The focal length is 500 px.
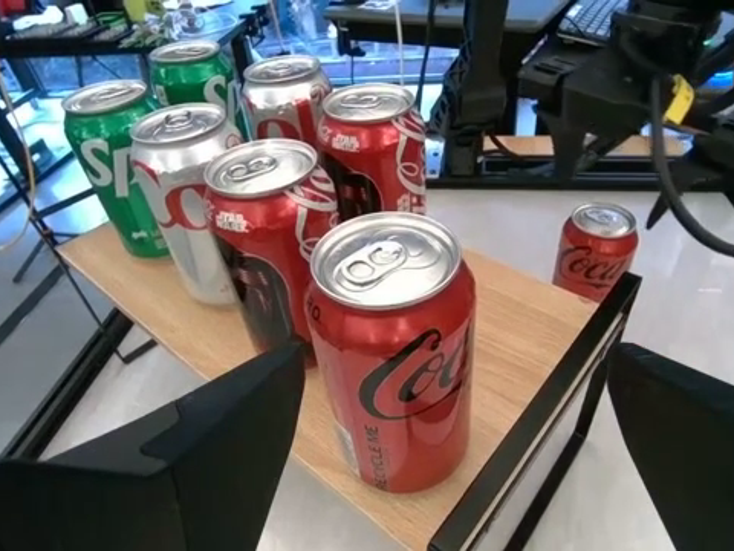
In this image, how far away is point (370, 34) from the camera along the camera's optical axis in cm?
100.7

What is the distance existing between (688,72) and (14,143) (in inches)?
109.93

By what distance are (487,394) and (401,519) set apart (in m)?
0.082

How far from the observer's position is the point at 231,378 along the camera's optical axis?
8.7 cm

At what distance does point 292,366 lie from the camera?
10.0 centimetres

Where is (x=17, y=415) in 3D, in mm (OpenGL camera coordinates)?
(-1047, -420, -1529)

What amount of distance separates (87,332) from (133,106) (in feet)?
5.567

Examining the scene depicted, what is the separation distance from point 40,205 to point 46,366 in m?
1.146

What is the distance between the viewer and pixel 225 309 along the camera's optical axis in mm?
343

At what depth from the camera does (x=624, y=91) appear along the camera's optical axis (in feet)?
0.979

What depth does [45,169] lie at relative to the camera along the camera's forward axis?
105.67 inches

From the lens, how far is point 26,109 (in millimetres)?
3285

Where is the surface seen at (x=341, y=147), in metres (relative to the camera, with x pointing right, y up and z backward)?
(-0.014, 0.071, -0.278)

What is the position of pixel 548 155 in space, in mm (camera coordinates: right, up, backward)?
(273, 181, -732)

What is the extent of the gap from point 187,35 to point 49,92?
2.284 metres

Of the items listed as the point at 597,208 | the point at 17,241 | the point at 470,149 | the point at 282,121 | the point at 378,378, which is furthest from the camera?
the point at 17,241

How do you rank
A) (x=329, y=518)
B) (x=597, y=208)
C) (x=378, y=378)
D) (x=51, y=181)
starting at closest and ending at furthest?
(x=378, y=378), (x=329, y=518), (x=597, y=208), (x=51, y=181)

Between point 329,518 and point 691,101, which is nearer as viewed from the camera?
point 691,101

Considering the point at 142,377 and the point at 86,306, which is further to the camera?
the point at 86,306

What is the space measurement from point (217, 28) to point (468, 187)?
1.555 m

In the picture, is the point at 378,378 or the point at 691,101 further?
the point at 691,101

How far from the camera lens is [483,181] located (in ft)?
2.285

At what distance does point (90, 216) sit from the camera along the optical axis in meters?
2.326
